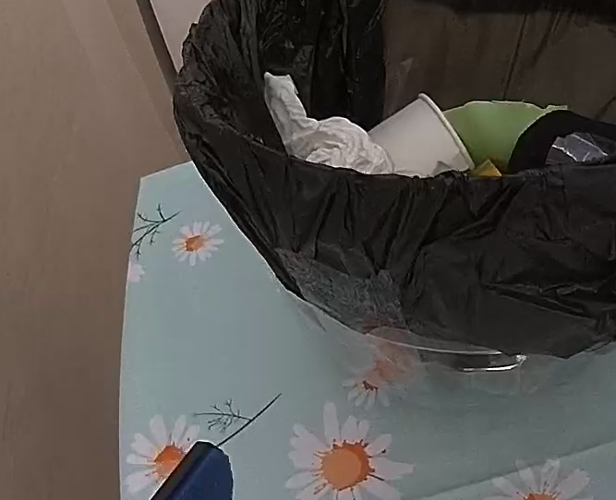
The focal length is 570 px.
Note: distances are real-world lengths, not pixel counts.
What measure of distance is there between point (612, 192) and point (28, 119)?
0.715 meters

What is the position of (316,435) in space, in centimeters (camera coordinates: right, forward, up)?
(0.2, 30.0, -10.1)

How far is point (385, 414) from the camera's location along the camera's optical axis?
29.7 cm

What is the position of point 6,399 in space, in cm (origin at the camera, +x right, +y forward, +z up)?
(-31.3, 50.3, -13.9)

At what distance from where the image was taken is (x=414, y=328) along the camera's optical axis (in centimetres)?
19.4

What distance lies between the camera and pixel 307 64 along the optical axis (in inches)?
11.92

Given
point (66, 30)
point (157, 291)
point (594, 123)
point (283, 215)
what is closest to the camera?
point (283, 215)

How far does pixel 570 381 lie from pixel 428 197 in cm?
19.0

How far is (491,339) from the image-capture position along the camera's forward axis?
0.582 ft

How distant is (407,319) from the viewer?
19.1 centimetres

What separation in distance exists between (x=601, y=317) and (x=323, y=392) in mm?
192

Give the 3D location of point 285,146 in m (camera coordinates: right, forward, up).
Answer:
(-0.012, 0.281, 0.051)

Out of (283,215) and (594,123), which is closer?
(283,215)

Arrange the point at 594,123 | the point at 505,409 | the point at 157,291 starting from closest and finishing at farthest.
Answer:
the point at 594,123 < the point at 505,409 < the point at 157,291

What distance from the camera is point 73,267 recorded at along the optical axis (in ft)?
2.360

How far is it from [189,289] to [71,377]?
1.138 ft

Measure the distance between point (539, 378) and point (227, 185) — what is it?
0.653ft

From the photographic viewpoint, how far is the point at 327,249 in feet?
0.598

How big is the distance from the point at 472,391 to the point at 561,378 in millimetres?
50

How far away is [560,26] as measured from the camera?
30.2cm

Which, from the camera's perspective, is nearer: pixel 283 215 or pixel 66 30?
pixel 283 215

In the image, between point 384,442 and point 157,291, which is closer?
point 384,442

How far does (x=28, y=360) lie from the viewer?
1.846ft
